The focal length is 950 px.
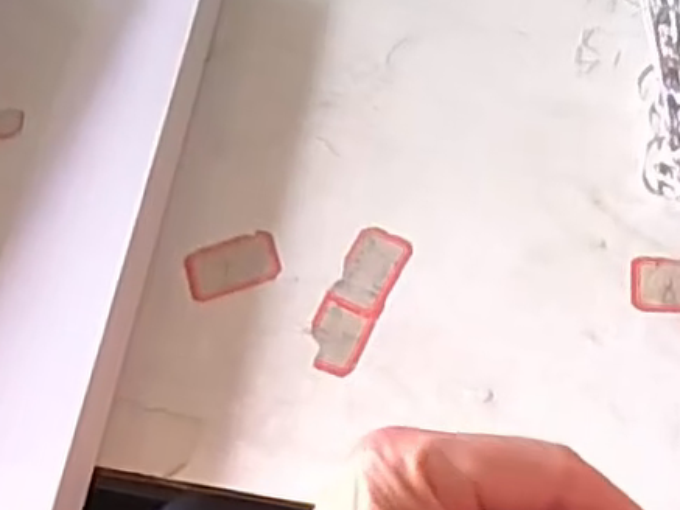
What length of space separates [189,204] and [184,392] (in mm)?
80

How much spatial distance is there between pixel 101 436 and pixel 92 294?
0.052 metres

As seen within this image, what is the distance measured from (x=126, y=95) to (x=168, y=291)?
0.272 ft

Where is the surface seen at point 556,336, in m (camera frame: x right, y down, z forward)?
(0.083, 0.031, 0.358)

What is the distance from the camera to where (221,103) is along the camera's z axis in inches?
16.76

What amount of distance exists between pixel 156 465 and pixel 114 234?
0.089 meters

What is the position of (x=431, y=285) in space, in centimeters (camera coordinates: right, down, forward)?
(3.6, 1.2, 37.5)

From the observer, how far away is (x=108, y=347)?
373mm

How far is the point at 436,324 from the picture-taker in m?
0.368

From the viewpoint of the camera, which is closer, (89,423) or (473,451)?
(473,451)

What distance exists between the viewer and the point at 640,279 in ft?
1.174

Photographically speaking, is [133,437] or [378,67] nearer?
[133,437]

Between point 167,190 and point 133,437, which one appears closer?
point 133,437

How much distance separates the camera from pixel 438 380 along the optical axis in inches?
14.07

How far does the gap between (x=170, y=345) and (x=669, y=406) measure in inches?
7.50

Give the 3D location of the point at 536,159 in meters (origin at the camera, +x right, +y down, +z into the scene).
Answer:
(0.081, -0.040, 0.389)

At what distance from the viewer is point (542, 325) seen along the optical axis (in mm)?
361

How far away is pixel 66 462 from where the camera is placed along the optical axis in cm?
35.1

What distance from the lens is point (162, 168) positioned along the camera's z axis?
0.410m

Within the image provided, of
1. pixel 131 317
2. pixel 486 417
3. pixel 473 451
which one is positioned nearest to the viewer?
pixel 473 451

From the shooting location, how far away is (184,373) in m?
0.374

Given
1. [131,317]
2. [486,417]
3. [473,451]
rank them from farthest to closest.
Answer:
[131,317]
[486,417]
[473,451]

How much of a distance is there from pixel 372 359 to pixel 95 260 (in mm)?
111
